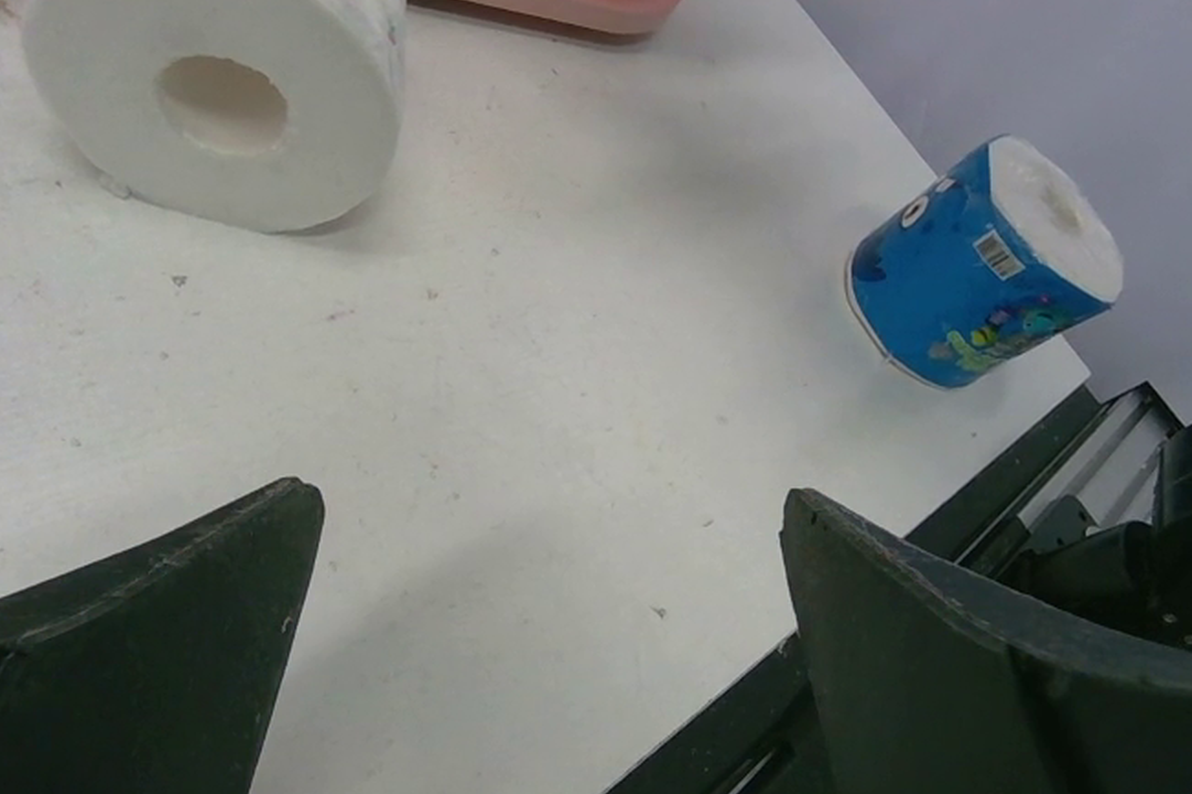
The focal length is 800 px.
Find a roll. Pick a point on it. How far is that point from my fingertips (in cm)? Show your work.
Where the fingertips would meet: pixel (546, 500), depth ≈ 14.9 cm
Roll: pixel (215, 66), depth ≈ 25.1 cm
Ahead = object depth − fingertip depth = 25.1 − 14.9 = 10.2 cm
Right of the fingertips ≈ -11.0 cm
Down from the fingertips ≈ -12.7 cm
Total distance = √(ahead² + right² + down²) = √(10.2² + (-11.0)² + (-12.7)²) = 19.7 cm
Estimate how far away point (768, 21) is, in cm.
61.3
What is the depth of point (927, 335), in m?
0.44
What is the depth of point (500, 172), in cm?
38.0
